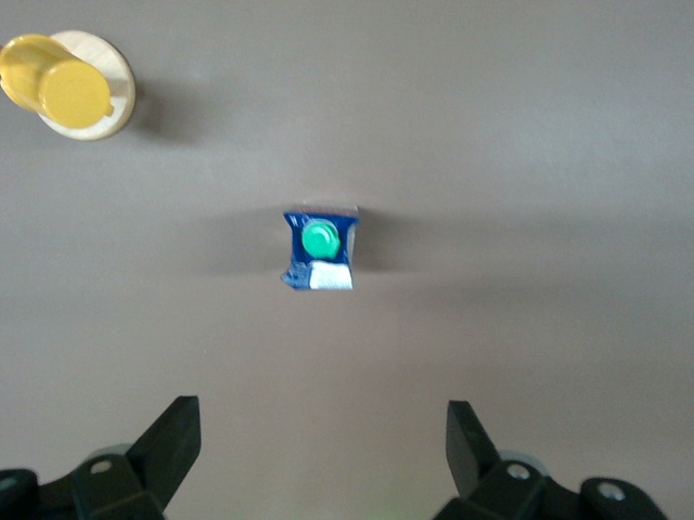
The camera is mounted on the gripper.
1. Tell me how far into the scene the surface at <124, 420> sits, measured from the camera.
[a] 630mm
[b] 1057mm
a
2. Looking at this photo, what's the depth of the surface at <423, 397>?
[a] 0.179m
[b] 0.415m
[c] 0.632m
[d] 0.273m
c
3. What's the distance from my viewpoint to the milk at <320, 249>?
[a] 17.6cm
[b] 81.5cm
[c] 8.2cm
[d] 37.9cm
d
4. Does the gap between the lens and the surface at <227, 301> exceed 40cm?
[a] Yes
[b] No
a
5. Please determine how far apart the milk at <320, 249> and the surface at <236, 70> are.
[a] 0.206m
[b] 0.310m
b
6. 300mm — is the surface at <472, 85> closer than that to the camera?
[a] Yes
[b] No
b
